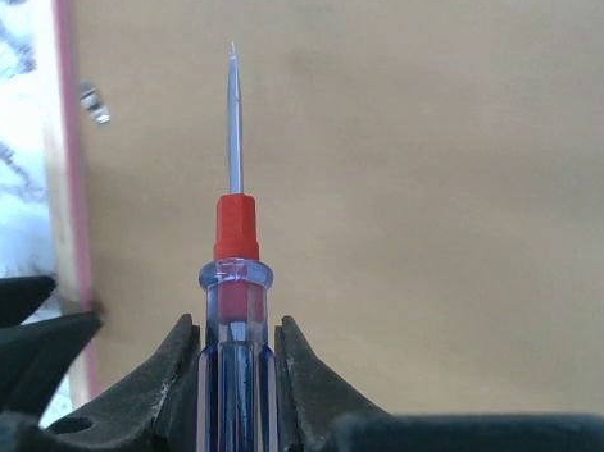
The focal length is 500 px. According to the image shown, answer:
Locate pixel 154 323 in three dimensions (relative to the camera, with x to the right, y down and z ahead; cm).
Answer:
(-8.6, 5.7, 28.4)

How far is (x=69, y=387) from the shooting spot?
1.016 feet

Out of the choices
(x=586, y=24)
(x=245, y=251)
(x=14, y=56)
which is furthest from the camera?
(x=14, y=56)

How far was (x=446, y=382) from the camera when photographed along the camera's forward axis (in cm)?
24.4

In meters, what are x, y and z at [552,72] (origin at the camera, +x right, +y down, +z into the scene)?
(0.090, -0.056, 0.192)

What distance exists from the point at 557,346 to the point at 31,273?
302 mm

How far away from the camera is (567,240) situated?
0.209 meters

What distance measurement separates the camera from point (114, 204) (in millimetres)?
264

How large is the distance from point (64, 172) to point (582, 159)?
23.5 cm

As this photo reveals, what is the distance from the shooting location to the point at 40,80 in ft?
0.800

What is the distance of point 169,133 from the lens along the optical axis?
242 millimetres

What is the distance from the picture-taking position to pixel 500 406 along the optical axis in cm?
24.1

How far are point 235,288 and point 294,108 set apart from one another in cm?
11.3

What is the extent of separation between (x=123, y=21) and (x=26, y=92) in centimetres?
8.1

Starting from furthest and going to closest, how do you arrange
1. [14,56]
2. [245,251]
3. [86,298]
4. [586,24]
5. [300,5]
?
[86,298] → [14,56] → [300,5] → [586,24] → [245,251]

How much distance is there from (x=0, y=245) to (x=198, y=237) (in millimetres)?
153

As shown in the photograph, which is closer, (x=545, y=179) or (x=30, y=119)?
(x=545, y=179)

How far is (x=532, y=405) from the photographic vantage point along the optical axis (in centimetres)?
23.5

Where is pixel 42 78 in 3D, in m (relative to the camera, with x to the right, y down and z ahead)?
(-0.128, -0.073, 0.243)

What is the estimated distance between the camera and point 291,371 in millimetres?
95

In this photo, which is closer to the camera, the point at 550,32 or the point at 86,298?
the point at 550,32

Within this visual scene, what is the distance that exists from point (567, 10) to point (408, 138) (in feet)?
0.224

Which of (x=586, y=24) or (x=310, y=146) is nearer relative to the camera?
(x=586, y=24)
